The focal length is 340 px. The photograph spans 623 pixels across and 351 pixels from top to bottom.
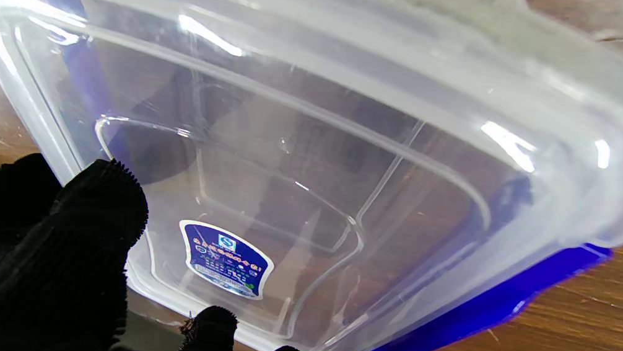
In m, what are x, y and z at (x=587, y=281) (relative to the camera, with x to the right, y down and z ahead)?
(0.134, 0.052, 0.179)

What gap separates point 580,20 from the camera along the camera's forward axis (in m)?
0.101

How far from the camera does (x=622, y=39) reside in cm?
10.2

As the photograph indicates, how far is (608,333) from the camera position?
20.4 centimetres

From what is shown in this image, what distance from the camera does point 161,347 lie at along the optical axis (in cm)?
48.1

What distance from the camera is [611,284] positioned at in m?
0.176

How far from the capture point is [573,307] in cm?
19.7

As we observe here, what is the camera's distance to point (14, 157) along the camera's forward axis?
0.978 ft

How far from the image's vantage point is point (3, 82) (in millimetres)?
205

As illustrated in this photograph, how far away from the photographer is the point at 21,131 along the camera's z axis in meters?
0.252
